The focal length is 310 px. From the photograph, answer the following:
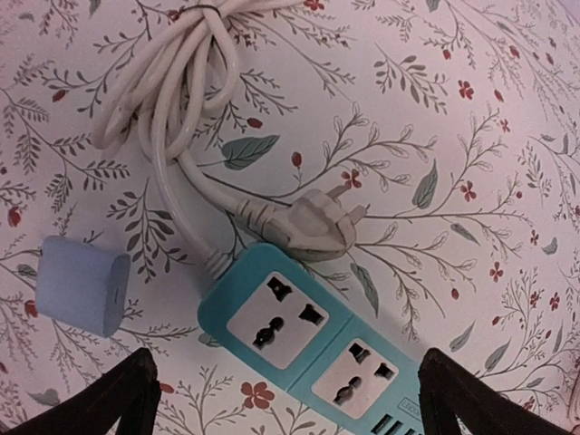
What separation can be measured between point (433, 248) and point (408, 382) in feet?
0.270

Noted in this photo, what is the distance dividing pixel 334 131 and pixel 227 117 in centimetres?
6.1

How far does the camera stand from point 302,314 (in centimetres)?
12.9

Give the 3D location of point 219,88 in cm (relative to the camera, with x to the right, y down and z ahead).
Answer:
(-3.9, -7.1, 16.5)

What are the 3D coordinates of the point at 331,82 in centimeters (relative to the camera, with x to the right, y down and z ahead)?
(2.7, -8.0, 17.6)

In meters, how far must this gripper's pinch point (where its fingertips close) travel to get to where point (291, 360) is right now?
0.036

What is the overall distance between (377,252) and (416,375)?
0.237ft

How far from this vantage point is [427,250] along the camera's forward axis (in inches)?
6.89

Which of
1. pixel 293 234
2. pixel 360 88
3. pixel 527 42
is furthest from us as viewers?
pixel 527 42

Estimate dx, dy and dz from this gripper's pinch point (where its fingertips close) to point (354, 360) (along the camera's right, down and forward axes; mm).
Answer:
(31, 16, 38)

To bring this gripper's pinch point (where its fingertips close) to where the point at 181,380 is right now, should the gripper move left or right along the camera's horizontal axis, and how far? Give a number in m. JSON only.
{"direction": "left", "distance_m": 0.058}

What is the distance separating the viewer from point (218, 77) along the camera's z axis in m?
0.165

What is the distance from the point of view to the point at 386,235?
0.563 ft

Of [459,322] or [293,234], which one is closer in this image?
[293,234]

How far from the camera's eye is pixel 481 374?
175mm

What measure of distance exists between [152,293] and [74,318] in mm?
44

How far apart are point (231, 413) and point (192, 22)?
8.95 inches

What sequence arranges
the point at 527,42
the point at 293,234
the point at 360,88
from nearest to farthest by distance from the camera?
the point at 293,234 → the point at 360,88 → the point at 527,42

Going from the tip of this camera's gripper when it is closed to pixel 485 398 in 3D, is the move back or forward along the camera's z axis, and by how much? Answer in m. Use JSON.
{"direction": "back", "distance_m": 0.034}

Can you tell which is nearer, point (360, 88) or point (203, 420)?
point (203, 420)

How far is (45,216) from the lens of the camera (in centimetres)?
14.2

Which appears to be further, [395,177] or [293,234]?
[395,177]

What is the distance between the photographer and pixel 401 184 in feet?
0.578

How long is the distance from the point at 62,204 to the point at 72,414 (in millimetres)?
132

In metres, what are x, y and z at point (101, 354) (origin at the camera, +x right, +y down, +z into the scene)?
(-0.104, 0.080, 0.140)

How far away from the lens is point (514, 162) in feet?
0.642

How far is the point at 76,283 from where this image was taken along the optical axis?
0.117 meters
